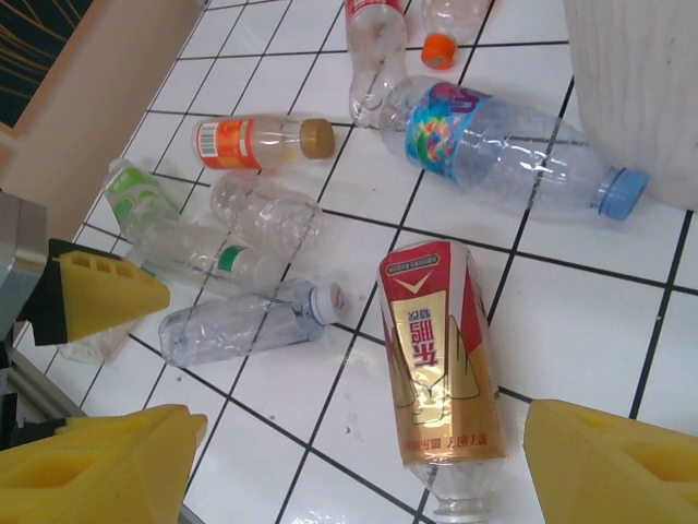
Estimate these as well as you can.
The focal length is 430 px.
Straight-line distance, the bin near (644, 88) to the point at (232, 209): 36 cm.
The depth at the red-and-gold bottle near (436, 366) is 26 cm.
The bin near (644, 88) is at a depth of 21 cm.
The camera is separated from the brown cap near (317, 139) by 42 cm.
